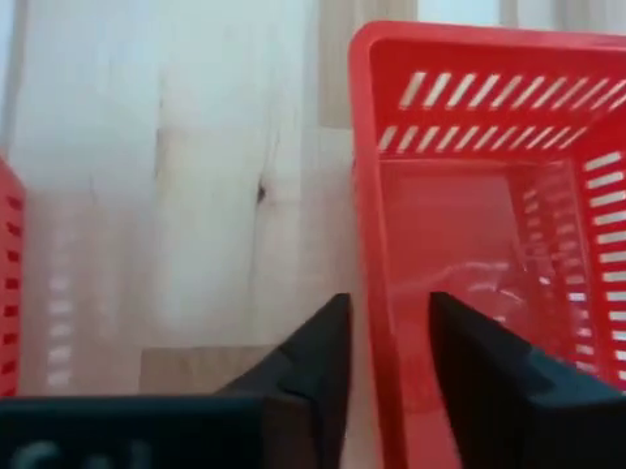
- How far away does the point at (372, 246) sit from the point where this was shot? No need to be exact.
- ~0.08 metres.
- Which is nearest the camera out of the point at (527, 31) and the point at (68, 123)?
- The point at (527, 31).
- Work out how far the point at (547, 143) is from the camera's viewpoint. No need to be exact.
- ~0.14 metres.
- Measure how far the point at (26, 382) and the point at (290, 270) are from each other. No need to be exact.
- ~0.08 metres.
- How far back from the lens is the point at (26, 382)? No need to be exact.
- ~0.12 metres.
